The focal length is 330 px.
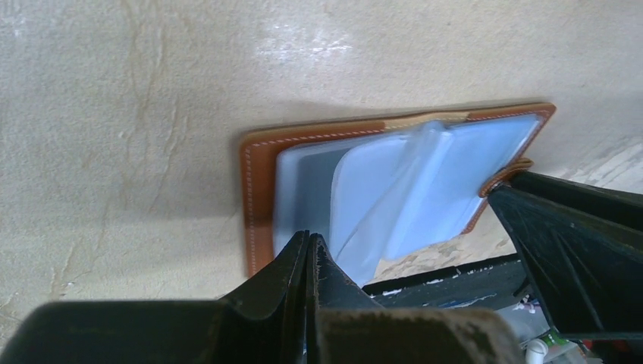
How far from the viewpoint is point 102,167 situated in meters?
0.11

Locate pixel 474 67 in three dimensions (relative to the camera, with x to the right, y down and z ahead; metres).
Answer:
(0.061, -0.048, 0.134)

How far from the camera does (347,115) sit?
12.8 cm

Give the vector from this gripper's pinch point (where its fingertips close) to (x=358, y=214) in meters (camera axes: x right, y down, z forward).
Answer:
(0.024, -0.009, 0.019)

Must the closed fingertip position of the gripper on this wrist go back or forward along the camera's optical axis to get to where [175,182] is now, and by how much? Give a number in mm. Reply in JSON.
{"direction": "back", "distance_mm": 26}

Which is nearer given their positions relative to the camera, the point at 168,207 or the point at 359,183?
the point at 168,207

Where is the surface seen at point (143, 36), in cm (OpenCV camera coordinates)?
(-4.9, -3.9, 8.6)

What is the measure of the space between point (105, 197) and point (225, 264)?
2.74 inches

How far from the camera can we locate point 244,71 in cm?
10.2

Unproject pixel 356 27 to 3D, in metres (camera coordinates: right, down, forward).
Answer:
(0.009, -0.051, 0.104)

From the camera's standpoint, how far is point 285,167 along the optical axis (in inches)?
5.09

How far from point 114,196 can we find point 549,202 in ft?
0.64

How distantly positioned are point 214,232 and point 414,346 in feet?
0.43

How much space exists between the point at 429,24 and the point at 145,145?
0.10 m

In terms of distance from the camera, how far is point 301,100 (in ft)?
0.38

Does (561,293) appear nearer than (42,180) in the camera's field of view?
No

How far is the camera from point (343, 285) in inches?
3.34

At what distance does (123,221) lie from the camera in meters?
0.13

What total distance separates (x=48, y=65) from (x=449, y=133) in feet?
0.47

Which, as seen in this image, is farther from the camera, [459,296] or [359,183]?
[459,296]

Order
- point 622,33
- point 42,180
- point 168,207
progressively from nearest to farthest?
point 42,180 → point 168,207 → point 622,33

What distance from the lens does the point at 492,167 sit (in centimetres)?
18.4

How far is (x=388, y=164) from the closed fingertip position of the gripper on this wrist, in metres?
0.05

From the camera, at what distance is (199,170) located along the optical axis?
12.2cm

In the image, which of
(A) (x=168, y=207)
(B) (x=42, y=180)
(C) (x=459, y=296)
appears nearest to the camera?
(B) (x=42, y=180)

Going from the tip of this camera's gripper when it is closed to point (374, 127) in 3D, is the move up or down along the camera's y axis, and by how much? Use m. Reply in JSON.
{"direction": "up", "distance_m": 0.048}

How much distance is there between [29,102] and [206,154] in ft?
0.16
